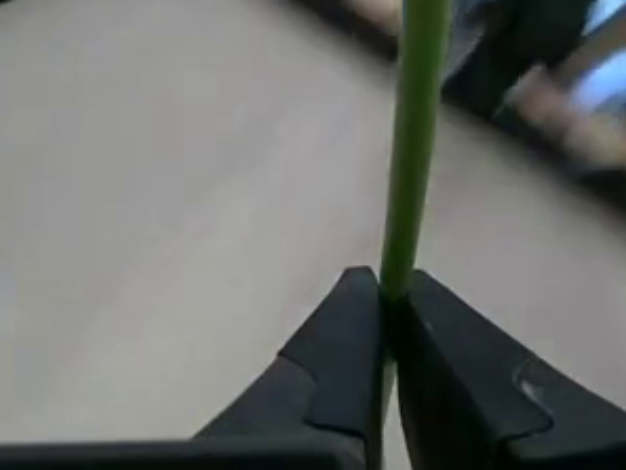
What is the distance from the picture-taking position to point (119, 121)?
506 millimetres

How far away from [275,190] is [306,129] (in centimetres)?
8.5

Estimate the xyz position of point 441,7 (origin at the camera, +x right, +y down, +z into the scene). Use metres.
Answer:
(0.014, -0.025, 0.073)

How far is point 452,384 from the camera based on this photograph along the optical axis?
72mm

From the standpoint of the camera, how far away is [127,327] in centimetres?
40.8

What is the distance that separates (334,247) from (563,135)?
1.028 ft

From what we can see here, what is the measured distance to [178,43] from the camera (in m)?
0.590

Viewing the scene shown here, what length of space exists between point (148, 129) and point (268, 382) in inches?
18.34

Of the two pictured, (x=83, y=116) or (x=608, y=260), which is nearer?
(x=83, y=116)

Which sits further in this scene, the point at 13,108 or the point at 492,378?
the point at 13,108

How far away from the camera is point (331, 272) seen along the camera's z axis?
49.3 centimetres

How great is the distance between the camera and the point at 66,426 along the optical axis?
36.2 cm

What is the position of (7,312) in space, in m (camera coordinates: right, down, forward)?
(-0.170, 0.043, 0.386)

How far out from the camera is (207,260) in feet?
1.507

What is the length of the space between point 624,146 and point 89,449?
731 mm

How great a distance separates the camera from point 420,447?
0.287 ft

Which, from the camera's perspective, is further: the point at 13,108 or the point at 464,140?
the point at 464,140
